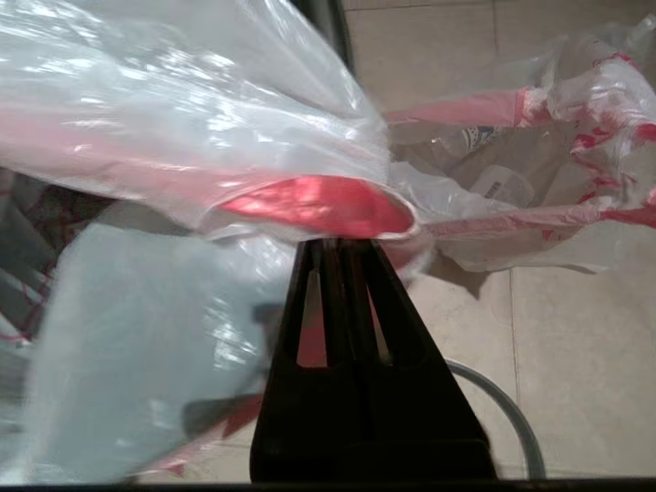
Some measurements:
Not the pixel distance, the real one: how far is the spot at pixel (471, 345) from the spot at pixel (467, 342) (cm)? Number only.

0.6

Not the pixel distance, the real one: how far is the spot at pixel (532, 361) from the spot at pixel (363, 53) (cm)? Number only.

45.5

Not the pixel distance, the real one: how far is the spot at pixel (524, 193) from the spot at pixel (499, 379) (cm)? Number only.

21.5

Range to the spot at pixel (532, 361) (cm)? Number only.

52.1

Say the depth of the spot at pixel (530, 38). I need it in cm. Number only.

59.6

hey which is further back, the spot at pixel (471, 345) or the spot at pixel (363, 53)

spot at pixel (363, 53)

